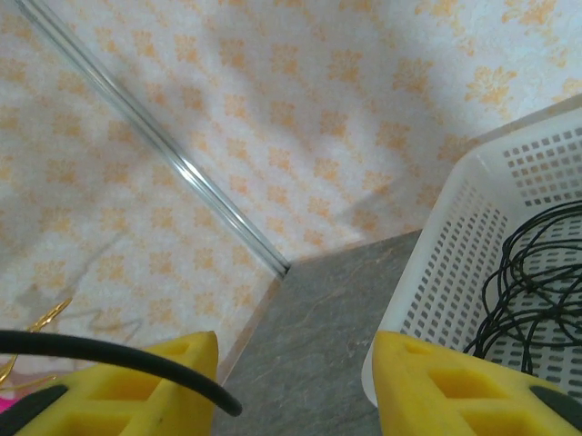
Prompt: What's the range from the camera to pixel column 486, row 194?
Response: 0.442 metres.

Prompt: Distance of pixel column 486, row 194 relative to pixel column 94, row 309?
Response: 0.640 metres.

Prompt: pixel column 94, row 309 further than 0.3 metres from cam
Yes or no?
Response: Yes.

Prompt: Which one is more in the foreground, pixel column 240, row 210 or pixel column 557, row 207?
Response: Pixel column 557, row 207.

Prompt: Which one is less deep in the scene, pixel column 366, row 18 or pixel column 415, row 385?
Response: Pixel column 415, row 385.

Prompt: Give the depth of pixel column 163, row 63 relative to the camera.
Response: 0.640 metres.

